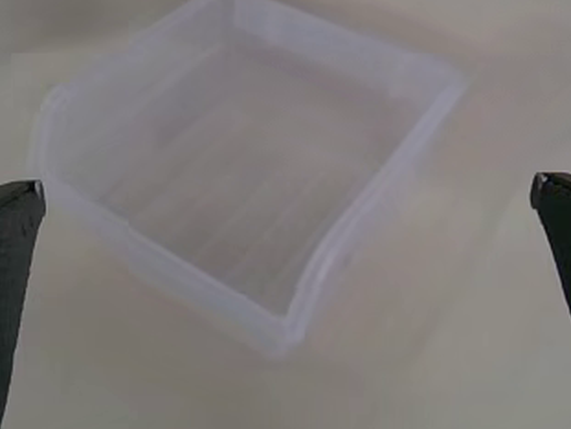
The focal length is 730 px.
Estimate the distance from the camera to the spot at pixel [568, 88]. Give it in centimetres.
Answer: 32.5
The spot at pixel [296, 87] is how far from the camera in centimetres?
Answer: 30.0
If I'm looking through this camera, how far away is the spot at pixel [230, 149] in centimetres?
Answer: 27.6
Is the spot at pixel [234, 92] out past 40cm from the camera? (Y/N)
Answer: N
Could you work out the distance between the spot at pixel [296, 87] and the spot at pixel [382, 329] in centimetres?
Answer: 12.1
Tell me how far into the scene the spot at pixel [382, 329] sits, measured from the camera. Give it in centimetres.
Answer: 21.9
